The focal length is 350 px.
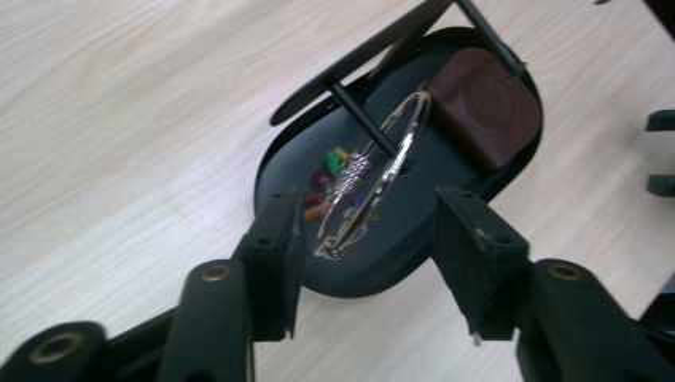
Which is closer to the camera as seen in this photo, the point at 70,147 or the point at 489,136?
the point at 70,147

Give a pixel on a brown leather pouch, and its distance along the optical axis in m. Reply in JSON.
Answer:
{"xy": [486, 102], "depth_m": 0.313}

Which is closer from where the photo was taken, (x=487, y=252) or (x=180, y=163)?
(x=487, y=252)

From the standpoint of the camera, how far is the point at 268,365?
265 mm

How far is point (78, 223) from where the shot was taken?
0.823 ft

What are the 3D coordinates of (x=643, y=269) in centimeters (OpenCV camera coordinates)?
(32.3, 8.3, 35.9)

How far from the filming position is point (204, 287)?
65mm

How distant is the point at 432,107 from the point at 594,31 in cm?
25.7

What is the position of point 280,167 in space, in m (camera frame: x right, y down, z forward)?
(-0.046, -0.019, 0.290)

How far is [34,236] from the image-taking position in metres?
0.243

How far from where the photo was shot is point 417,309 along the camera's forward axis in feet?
0.977

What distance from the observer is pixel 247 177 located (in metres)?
0.284

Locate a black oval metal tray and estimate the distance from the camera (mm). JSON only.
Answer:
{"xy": [414, 239], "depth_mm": 307}

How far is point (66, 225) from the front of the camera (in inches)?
9.81

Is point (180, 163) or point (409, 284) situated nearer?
point (180, 163)

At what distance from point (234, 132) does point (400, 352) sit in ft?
0.757

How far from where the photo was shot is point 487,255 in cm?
7.2

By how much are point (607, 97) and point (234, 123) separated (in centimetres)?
40.8

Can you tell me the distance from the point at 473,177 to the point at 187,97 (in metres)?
0.267
